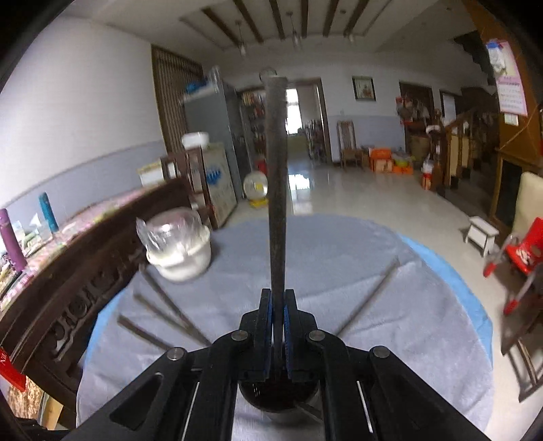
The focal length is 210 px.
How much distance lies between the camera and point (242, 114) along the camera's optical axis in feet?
10.304

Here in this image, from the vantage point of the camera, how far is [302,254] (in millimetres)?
511

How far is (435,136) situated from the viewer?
199.4 cm

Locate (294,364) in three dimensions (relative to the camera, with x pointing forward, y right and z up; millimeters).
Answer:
(71, 8, -50)

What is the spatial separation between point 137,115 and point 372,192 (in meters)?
3.073

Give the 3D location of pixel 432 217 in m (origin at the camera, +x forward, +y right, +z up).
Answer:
(1.781, 1.714, 0.233)

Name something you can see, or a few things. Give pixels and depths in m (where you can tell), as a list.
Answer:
- wide glossy tiled floor (367,193): 2.627 m
- single dark chopstick (277,176)

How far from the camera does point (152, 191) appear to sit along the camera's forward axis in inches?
25.73

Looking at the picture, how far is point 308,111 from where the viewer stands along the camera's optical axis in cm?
395.8

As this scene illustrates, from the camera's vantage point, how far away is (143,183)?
155.7 centimetres

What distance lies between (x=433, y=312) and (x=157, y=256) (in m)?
0.579

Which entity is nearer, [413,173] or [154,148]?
[154,148]

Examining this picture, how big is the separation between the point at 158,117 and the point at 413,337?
282.0 cm

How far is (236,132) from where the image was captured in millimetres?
2792

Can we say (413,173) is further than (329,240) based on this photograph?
Yes

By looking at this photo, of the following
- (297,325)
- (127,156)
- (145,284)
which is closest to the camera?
(297,325)

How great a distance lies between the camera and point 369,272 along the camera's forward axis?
0.410 metres

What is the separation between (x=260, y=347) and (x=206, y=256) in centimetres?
43.0
